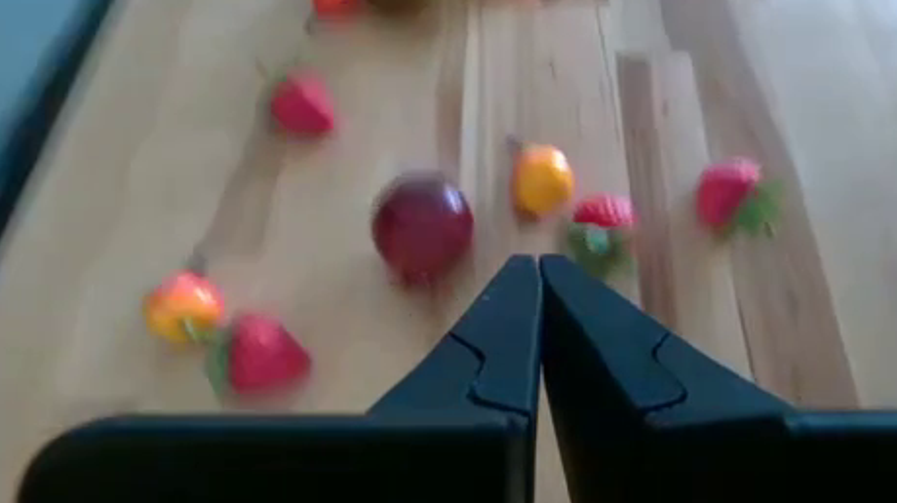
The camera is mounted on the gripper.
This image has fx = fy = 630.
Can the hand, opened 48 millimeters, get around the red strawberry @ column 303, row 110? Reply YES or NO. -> YES
